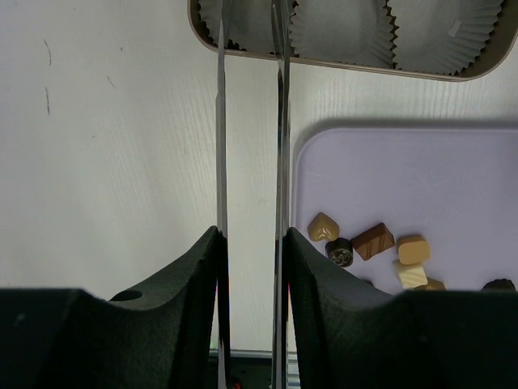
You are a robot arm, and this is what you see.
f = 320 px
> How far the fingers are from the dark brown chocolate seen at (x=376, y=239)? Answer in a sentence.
Distance from the claw tips to the dark brown chocolate seen at (x=376, y=239) is estimated at 18.1cm.
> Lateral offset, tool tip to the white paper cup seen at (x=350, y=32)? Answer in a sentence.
For the fingers to line up with the white paper cup seen at (x=350, y=32), the hand should shift 6.8cm right.
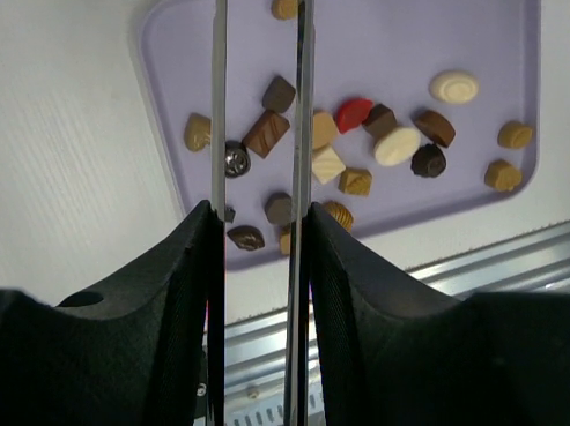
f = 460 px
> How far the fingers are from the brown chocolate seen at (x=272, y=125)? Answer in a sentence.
Distance from the claw tips to the brown chocolate seen at (x=272, y=125) is estimated at 19.3cm.
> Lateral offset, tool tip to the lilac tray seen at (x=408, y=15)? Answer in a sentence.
For the fingers to line up with the lilac tray, the hand should shift 11.2cm right.
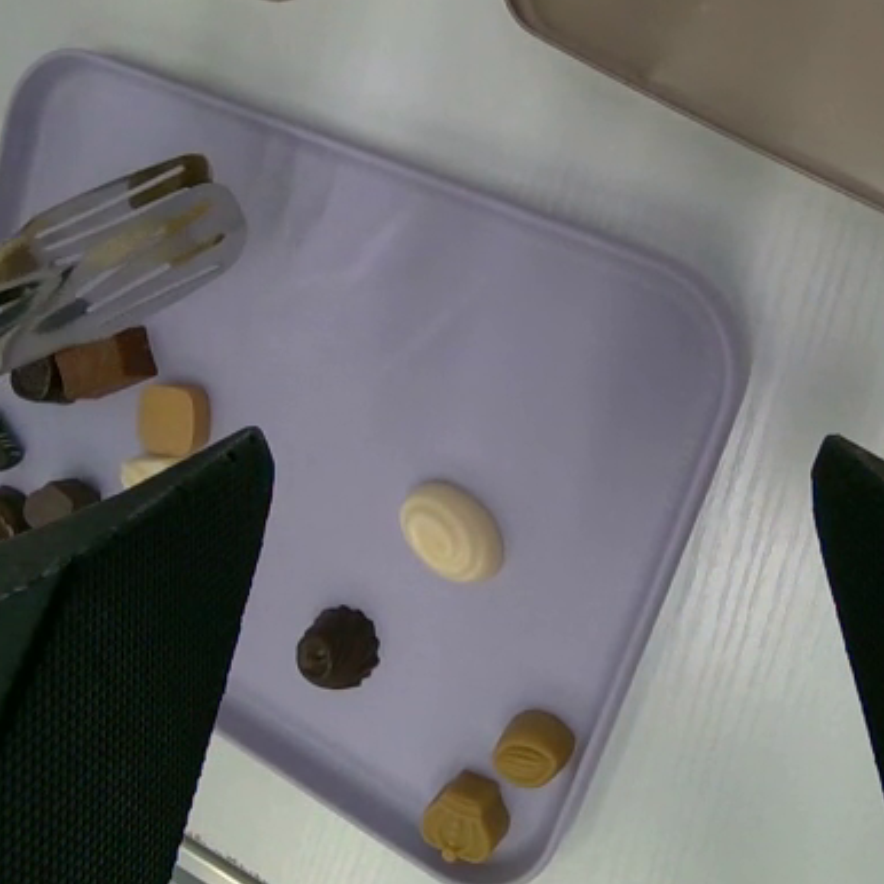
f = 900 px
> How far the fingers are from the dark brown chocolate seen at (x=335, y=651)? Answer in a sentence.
Distance from the claw tips to the dark brown chocolate seen at (x=335, y=651) is estimated at 19.5cm.
